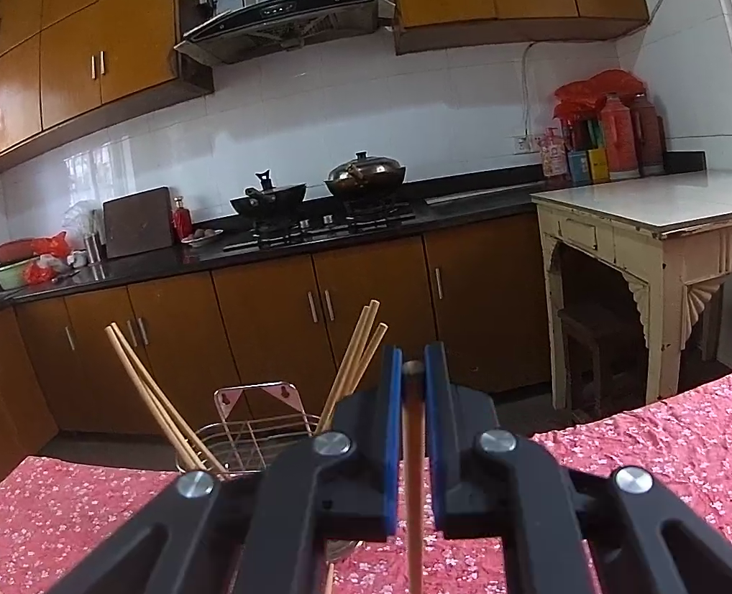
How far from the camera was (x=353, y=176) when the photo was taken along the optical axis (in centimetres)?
156.6

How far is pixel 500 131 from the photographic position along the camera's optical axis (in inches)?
72.57

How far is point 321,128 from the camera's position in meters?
1.873

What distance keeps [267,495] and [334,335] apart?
147.8 cm

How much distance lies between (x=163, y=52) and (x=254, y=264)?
38.11 inches

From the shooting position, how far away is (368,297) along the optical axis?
4.897ft

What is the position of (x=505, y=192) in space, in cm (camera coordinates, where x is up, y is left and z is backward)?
(43.6, -58.4, -175.0)

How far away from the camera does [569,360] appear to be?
1288mm

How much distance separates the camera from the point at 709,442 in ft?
1.202

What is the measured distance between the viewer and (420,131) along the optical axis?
73.29 inches

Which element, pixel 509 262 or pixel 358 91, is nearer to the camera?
pixel 509 262

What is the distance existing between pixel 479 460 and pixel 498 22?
178.0cm

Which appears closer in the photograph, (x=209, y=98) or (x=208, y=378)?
(x=208, y=378)

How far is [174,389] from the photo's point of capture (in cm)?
163.5

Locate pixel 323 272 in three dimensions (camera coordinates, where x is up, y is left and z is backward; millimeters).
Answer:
(80, 143, -1470)

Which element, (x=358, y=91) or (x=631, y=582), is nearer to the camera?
(x=631, y=582)

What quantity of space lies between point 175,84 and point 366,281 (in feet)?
3.703
